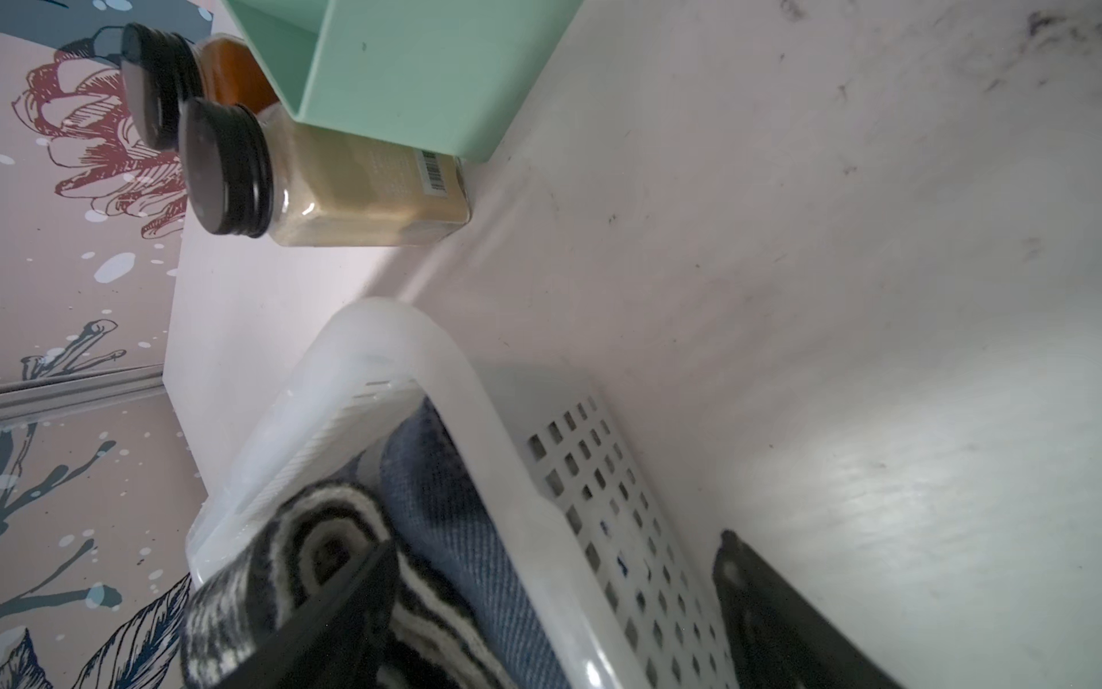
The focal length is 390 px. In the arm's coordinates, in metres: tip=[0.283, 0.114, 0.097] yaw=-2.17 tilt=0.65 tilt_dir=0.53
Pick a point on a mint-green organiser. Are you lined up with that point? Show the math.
Mint-green organiser: at (415, 73)
Where the gripper would land if lowered straight down: (668, 433)
Error right in the image ≈ -0.082 m
Error up in the image ≈ 0.128 m
Image right, in the arm's axes = (cos(yaw), sin(yaw)) = (cos(-2.17), sin(-2.17)) = (-0.564, -0.826)
Image up, in the arm's axes = (-sin(yaw), cos(yaw)) = (0.826, -0.564)
Move = error right · image right + error up · image up = -0.082 · (-0.564, -0.826) + 0.128 · (0.826, -0.564) = (0.152, -0.004) m
Goal = tip + move = (0.283, 0.114) + (0.152, -0.004) = (0.435, 0.110) m
Length of the move = √(0.152² + (-0.004)²) = 0.152 m
Lined up (within 0.02 m)? 0.152 ≥ 0.02, so no
